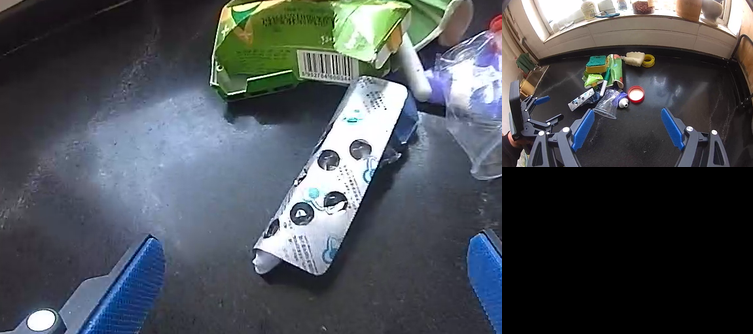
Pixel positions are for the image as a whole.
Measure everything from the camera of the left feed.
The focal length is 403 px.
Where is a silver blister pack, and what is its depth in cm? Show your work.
Pixel: (339, 182)
Opposite edges: (306, 164), (363, 199)
Size in pixels = sqrt((363 - 306)^2 + (199 - 164)^2) = 67 px
True size: about 3.2 cm
Depth = focal length * true size / size in pixels = 403 * 3.2 / 67 = 19.2 cm
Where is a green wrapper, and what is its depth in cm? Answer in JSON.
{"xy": [303, 42], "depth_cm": 23.6}
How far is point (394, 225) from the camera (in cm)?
21.2
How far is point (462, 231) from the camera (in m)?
0.21
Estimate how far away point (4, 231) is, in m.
0.22
